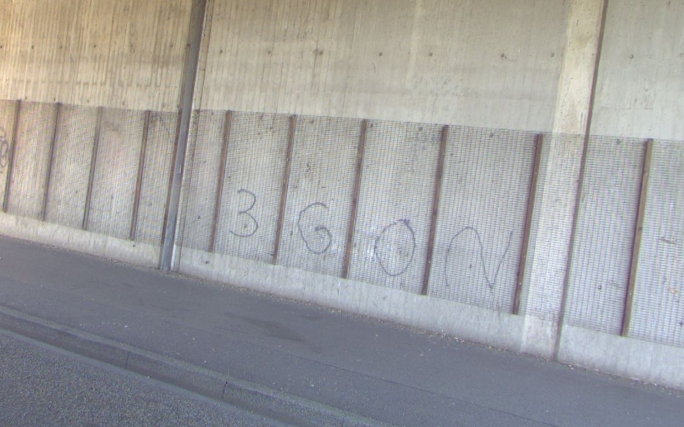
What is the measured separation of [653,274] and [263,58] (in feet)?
17.9

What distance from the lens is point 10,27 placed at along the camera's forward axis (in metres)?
11.4

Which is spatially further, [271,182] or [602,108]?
[271,182]

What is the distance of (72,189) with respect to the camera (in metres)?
10.6

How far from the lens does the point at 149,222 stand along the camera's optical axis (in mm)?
9856

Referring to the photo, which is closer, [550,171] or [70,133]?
[550,171]

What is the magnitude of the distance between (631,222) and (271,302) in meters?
4.25

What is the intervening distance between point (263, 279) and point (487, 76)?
12.6ft

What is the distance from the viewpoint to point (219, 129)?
9.42 metres

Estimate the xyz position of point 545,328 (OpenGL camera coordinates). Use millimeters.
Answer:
(2228, -1234, -7617)

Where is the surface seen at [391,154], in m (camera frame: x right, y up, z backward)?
(0.60, 0.72, -8.38)

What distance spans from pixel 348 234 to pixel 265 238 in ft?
4.12

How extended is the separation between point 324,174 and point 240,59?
2.16 metres

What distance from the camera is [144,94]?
32.9ft

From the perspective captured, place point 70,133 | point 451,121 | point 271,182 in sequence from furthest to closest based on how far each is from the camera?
point 70,133
point 271,182
point 451,121

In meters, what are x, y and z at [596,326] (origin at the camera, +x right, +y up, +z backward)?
(2.67, -1.16, -7.37)

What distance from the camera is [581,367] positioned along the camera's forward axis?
7.40 metres

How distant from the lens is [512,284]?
7737 mm

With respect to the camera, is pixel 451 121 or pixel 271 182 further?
pixel 271 182

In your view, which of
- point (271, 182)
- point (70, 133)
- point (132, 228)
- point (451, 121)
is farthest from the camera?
point (70, 133)

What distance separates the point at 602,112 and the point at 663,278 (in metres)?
1.78

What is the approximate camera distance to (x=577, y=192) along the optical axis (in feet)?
24.8

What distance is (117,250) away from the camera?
397 inches
